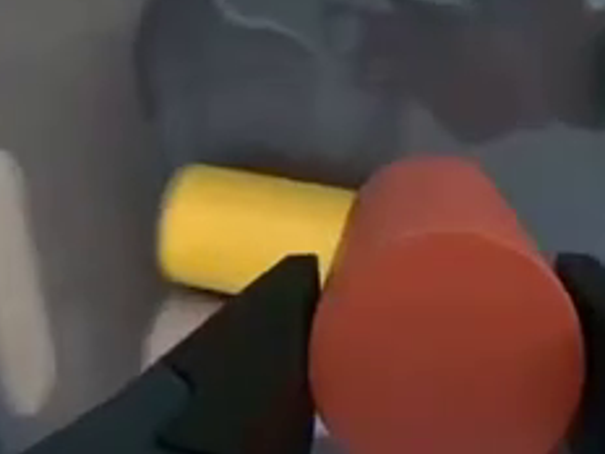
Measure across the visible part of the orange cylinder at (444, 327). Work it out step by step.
True size ≈ 2.7 cm
Endpoints: (319, 411), (542, 262)
Size in pixels = √((542 - 319)² + (411 - 262)²) = 268 px
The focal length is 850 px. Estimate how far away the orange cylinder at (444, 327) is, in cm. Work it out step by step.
Depth = focal length · true size / size in pixels = 850 · 2.7 / 268 = 8.6 cm
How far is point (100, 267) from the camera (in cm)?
24.4
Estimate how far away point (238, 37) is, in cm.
21.8
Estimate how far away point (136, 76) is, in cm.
22.7
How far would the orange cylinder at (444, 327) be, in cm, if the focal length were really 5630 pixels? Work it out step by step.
Depth = focal length · true size / size in pixels = 5630 · 2.7 / 268 = 56.7 cm
